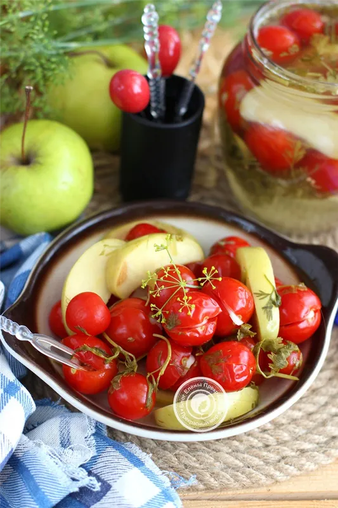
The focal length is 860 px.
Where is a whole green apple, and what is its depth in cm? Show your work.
Location: (94, 94)
Endpoints: (80, 134), (110, 46)
Size in pixels = √((110 − 80)² + (134 − 46)²) = 93 px
True size ≈ 7.0 cm
Depth = focal length × true size / size in pixels = 860 × 7.0 / 93 = 64.7 cm
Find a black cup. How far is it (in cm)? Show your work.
Location: (160, 148)
Endpoints: (139, 200), (186, 79)
Size in pixels = √((186 − 139)² + (200 − 79)²) = 130 px
True size ≈ 9.3 cm
Depth = focal length × true size / size in pixels = 860 × 9.3 / 130 = 61.5 cm
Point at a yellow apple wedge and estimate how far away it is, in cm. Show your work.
Location: (231, 402)
Endpoints: (155, 421), (258, 397)
Size in pixels = √((258 − 155)² + (421 − 397)²) = 106 px
True size ≈ 6.1 cm
Depth = focal length × true size / size in pixels = 860 × 6.1 / 106 = 49.5 cm
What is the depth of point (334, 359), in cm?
57.1
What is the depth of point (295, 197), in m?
0.60
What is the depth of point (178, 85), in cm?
62.6
